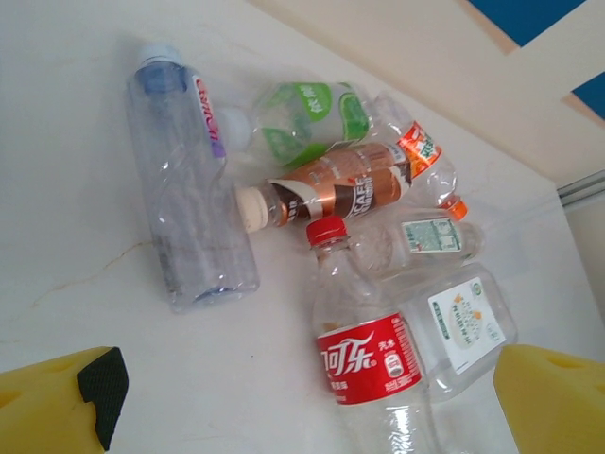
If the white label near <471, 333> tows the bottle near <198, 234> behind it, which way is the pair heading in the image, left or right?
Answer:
Right.
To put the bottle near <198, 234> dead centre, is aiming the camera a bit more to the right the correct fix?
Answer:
No.
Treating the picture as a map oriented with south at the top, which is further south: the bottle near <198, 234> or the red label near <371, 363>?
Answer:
The bottle.
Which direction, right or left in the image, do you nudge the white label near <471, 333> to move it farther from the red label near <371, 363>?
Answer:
Right.
